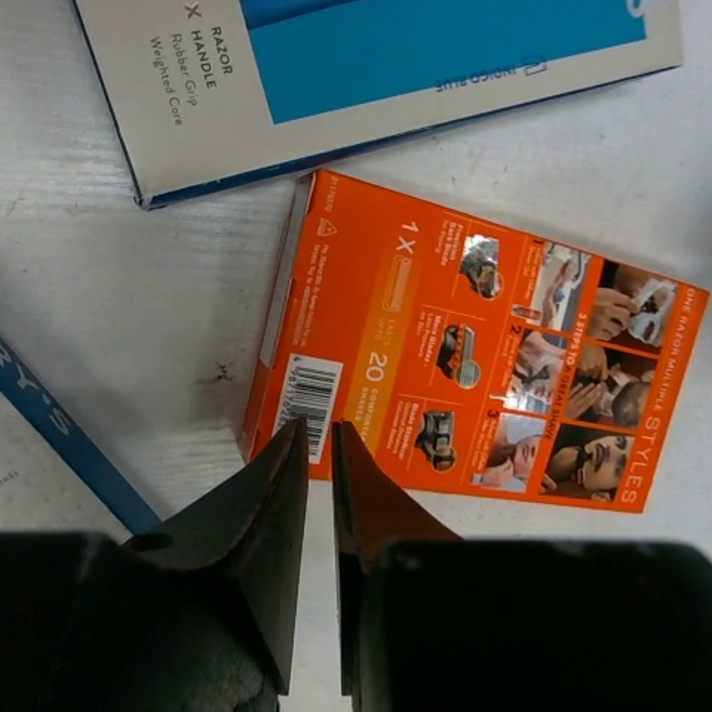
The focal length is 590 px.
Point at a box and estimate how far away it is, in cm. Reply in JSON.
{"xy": [502, 362], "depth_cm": 21.0}
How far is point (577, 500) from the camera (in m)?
0.235
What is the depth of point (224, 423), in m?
0.208
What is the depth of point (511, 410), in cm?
21.5
